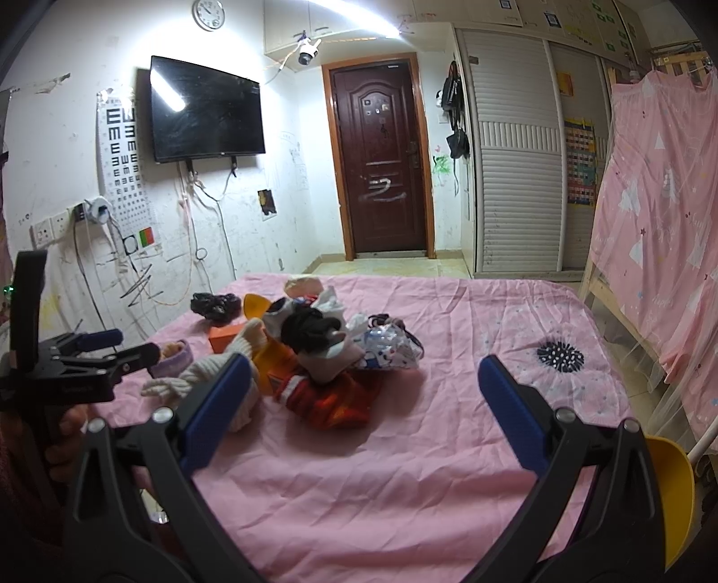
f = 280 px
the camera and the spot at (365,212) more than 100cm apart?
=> yes
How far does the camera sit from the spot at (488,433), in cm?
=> It's roughly 16.2cm from the lens.
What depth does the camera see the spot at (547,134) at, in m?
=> It's about 1.473m away.
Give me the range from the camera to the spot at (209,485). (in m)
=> Close to 0.131m.
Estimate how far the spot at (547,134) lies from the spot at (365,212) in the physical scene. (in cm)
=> Close to 185.0cm.
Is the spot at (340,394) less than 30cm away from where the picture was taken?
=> yes
